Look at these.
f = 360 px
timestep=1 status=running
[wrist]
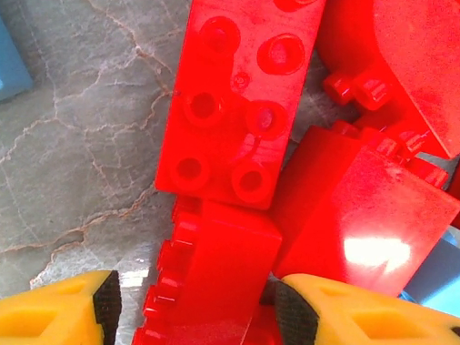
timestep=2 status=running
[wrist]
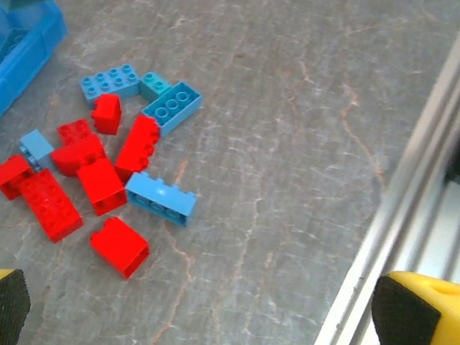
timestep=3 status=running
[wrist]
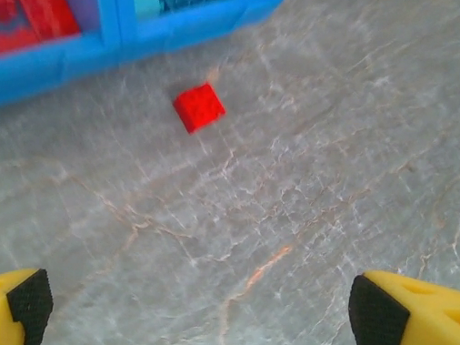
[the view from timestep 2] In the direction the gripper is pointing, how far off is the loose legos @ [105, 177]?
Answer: Around 21.7 cm to go.
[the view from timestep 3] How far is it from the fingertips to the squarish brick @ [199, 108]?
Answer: About 21.6 cm from the squarish brick @ [199, 108].
